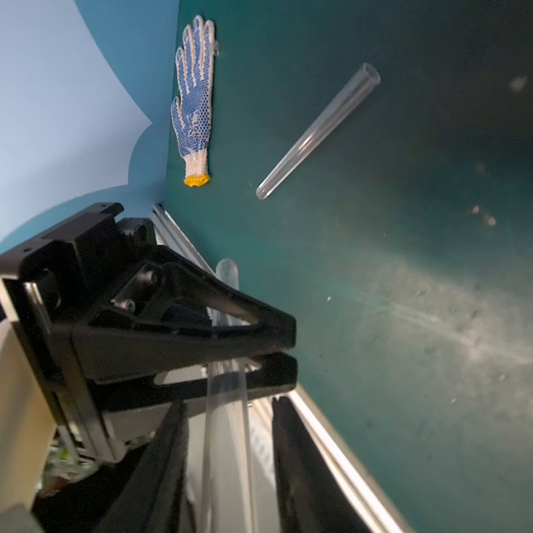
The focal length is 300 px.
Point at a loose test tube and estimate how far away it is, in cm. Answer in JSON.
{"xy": [318, 131], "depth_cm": 25.1}
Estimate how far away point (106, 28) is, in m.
0.490
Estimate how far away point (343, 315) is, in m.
0.243
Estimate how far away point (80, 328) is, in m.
0.115
